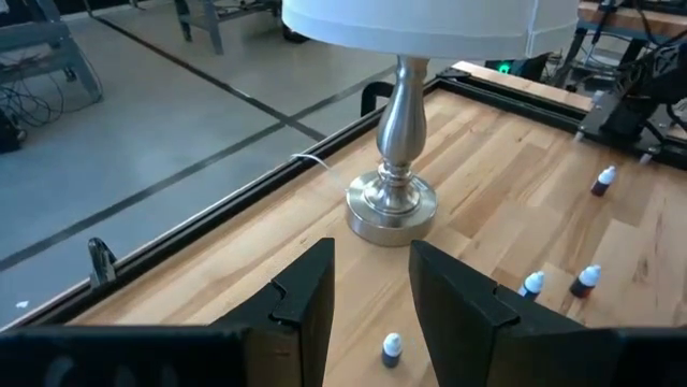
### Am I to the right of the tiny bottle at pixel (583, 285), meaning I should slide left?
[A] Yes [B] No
[B]

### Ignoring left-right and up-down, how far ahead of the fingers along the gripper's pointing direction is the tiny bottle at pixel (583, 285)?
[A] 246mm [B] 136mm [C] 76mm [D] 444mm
[A]

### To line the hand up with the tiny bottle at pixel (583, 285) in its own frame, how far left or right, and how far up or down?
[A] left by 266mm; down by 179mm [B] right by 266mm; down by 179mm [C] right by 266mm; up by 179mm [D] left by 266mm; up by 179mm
[B]

